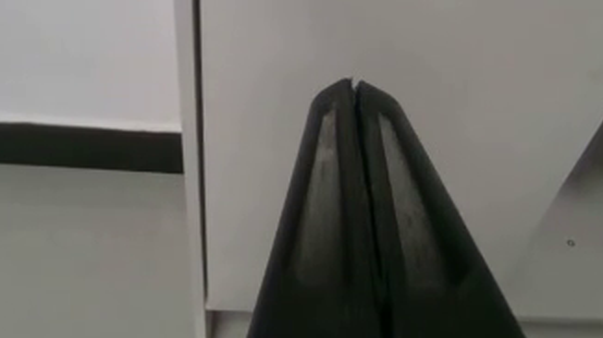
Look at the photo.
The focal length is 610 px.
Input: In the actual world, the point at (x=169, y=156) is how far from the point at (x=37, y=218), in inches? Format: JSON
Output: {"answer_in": 7.1}
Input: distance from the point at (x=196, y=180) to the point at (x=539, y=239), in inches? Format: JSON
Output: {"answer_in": 16.1}
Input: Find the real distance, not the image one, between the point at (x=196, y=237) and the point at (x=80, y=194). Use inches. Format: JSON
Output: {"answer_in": 16.1}
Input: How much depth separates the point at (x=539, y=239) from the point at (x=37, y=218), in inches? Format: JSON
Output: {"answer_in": 4.9}
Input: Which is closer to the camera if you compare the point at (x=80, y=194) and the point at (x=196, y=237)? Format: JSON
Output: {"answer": "point at (x=196, y=237)"}
